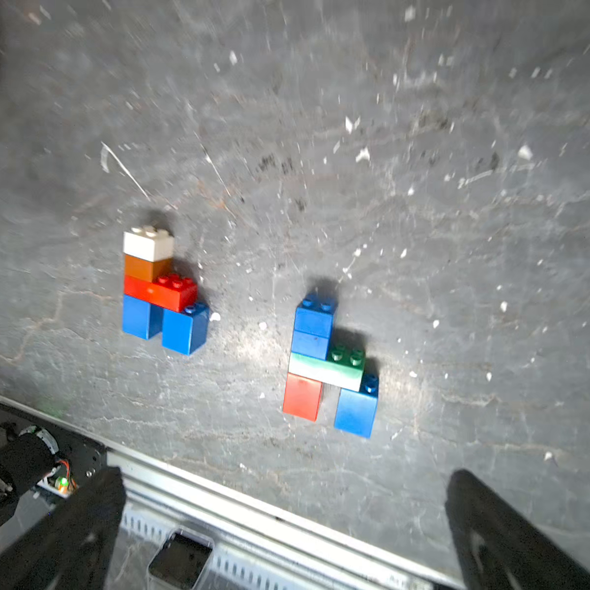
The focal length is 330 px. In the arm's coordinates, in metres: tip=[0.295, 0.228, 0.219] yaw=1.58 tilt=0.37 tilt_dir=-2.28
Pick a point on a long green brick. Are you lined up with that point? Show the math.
Long green brick: at (338, 371)
Where the gripper would land: (359, 303)
Offset right in the picture ≈ -0.013 m
Offset up in the picture ≈ -0.050 m
Picture right, in the arm's axes = (cos(yaw), sin(yaw)) = (cos(1.58), sin(1.58)) = (-0.009, 1.000)
Picture up, in the arm's axes = (-sin(yaw), cos(yaw)) = (-1.000, -0.009)
Move = offset right × picture right + offset up × picture up = -0.013 × (-0.009, 1.000) + (-0.050) × (-1.000, -0.009) = (0.050, -0.013) m
New position = tip + move = (0.295, 0.228) + (0.050, -0.013) = (0.345, 0.215) m
Length of the move = √(0.050² + (-0.013)²) = 0.052 m
Lined up (within 0.02 m)? 0.052 ≥ 0.02, so no
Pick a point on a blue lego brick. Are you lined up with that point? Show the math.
Blue lego brick: at (184, 324)
Where the gripper would land: (359, 303)
Offset right in the picture ≈ -0.160 m
Offset up in the picture ≈ -0.024 m
Picture right, in the arm's axes = (cos(yaw), sin(yaw)) = (cos(1.58), sin(1.58)) = (-0.009, 1.000)
Picture up, in the arm's axes = (-sin(yaw), cos(yaw)) = (-1.000, -0.009)
Move = offset right × picture right + offset up × picture up = -0.160 × (-0.009, 1.000) + (-0.024) × (-1.000, -0.009) = (0.025, -0.160) m
New position = tip + move = (0.295, 0.228) + (0.025, -0.160) = (0.320, 0.068) m
Length of the move = √(0.025² + (-0.160)²) = 0.162 m
Lined up (within 0.02 m)? 0.162 ≥ 0.02, so no
